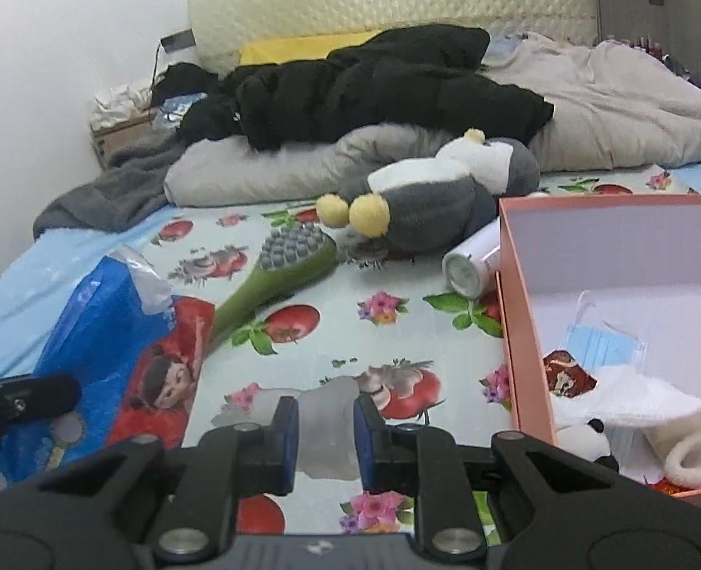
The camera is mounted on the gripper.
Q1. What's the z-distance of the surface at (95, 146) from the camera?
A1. I'd estimate 180.7 cm.

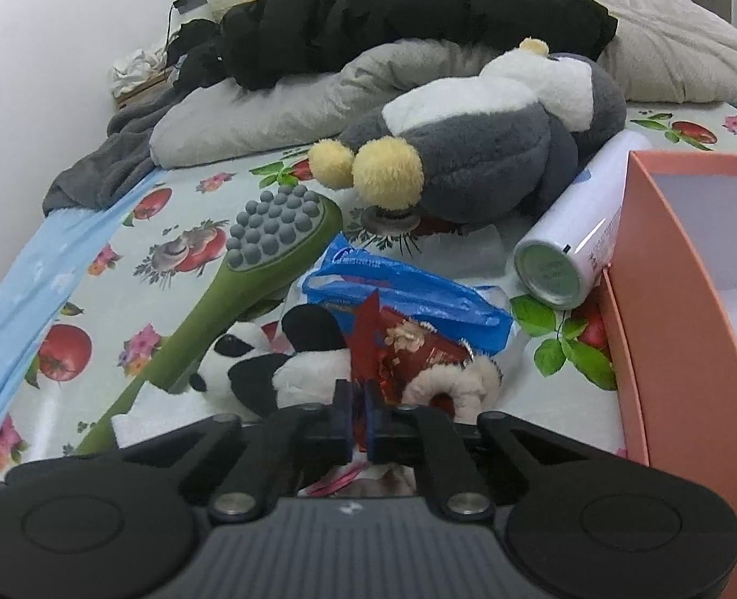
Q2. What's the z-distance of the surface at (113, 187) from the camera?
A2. I'd estimate 57.7 cm.

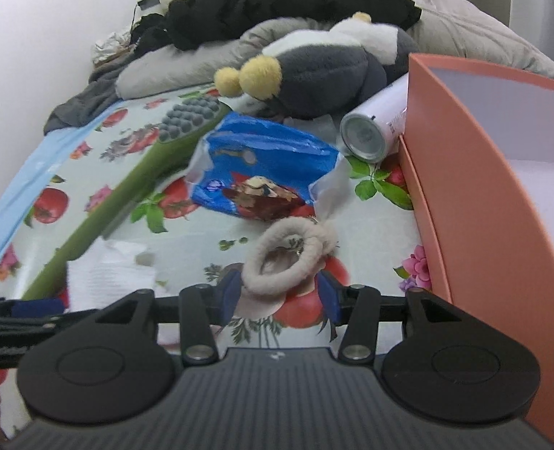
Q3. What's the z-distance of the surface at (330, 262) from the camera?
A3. I'd estimate 21.0 cm.

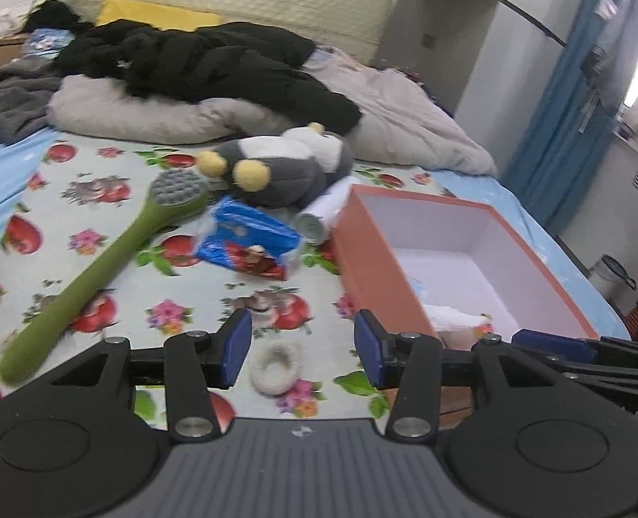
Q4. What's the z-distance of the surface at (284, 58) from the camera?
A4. I'd estimate 95.9 cm.

